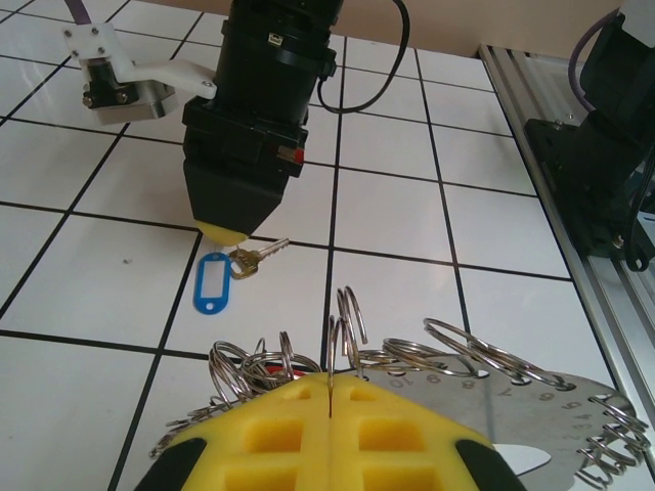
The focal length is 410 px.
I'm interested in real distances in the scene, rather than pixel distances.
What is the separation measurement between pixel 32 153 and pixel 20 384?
20.7cm

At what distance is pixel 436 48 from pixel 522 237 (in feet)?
1.33

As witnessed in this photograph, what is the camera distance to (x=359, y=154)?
397 mm

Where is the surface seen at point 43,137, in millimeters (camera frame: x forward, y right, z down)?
(351, -247, -96)

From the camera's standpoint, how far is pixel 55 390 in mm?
222

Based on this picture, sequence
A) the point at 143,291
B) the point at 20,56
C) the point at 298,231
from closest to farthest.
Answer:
the point at 143,291 → the point at 298,231 → the point at 20,56

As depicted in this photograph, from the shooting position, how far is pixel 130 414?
0.721 feet

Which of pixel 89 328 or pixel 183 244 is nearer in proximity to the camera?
pixel 89 328

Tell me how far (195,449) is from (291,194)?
29.5cm

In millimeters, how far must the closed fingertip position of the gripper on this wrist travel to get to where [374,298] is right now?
200

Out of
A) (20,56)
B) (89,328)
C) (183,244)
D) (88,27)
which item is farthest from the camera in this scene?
(20,56)

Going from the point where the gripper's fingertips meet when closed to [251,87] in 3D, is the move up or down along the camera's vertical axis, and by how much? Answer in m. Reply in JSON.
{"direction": "up", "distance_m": 0.116}

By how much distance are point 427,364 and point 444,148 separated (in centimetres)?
35.5

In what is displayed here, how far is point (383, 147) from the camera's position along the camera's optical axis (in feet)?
1.34

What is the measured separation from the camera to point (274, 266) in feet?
0.97

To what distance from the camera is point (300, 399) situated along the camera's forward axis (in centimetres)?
8.0

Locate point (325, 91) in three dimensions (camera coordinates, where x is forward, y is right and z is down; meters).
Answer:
(0.463, 0.001, -0.179)

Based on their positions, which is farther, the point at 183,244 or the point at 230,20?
the point at 183,244

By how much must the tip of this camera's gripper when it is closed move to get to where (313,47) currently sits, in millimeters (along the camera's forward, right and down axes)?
(109, -7, -135)

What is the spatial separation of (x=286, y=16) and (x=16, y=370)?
24.0 centimetres

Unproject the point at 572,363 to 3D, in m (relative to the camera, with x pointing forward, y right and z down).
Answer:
(0.278, 0.171, 0.080)

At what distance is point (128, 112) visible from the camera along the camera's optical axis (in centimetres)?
22.5

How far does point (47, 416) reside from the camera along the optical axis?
213mm

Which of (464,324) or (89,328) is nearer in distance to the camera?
(89,328)

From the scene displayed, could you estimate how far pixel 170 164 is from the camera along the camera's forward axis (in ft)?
1.15

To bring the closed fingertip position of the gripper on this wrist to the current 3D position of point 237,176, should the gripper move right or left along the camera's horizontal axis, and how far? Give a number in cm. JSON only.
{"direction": "left", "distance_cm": 5.1}

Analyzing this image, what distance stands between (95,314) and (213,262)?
0.08 meters
